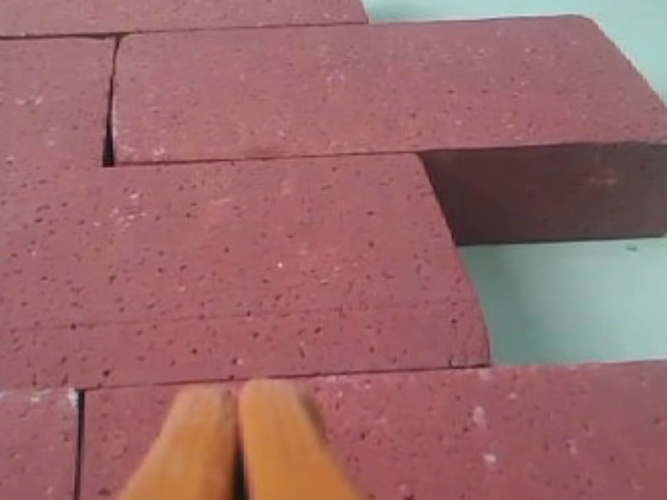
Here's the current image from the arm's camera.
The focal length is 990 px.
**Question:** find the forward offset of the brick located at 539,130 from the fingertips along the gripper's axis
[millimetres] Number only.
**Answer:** 285

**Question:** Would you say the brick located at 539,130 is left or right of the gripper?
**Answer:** right

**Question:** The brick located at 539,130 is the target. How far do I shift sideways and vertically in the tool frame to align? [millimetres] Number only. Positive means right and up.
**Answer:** 122, -45

